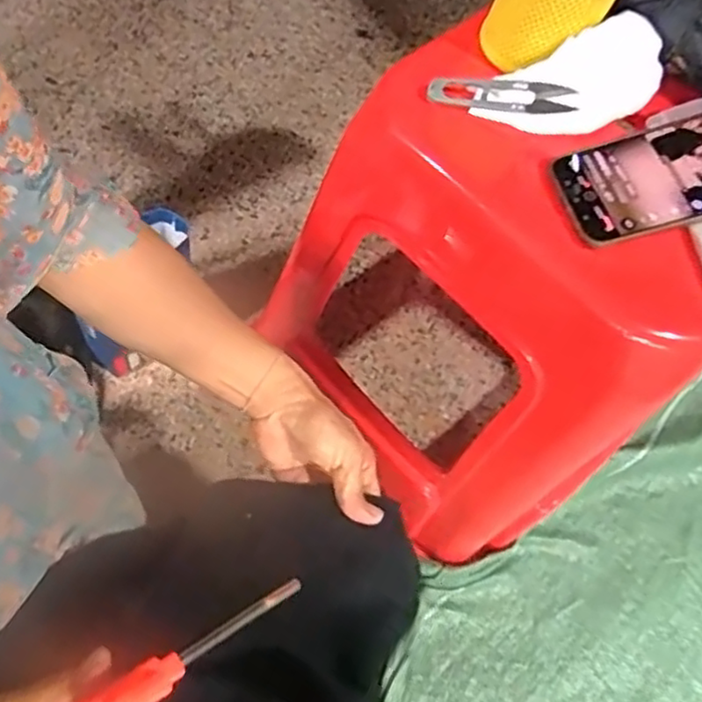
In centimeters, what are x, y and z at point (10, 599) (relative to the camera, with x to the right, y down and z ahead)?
(-20.5, 14.9, 37.9)

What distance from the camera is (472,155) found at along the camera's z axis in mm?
490

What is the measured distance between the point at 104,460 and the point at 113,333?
0.376 ft

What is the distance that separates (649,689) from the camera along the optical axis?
0.82 meters

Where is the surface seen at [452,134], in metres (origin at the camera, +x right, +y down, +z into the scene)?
(0.071, -0.159, 0.495)

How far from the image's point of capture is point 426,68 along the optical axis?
20.19 inches

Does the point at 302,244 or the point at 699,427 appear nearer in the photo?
the point at 302,244

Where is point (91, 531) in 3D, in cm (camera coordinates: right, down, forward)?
(-17.8, 12.4, 44.0)

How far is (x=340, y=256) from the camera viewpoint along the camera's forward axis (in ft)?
2.03

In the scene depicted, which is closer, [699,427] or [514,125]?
[514,125]

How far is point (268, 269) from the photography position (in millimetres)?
974

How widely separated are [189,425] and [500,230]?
0.53m

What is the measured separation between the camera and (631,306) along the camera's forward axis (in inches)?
18.07

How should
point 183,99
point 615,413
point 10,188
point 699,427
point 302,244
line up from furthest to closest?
1. point 183,99
2. point 699,427
3. point 302,244
4. point 615,413
5. point 10,188

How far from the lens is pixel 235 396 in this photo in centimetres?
48.4

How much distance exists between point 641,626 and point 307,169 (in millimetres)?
758

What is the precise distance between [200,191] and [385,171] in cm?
56.1

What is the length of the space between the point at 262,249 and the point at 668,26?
60.3cm

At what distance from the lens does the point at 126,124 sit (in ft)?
3.37

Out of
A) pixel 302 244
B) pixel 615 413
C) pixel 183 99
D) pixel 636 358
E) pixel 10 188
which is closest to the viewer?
pixel 10 188

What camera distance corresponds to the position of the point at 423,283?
100.5 centimetres

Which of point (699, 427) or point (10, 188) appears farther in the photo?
point (699, 427)

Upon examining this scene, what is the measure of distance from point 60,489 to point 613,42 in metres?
0.48
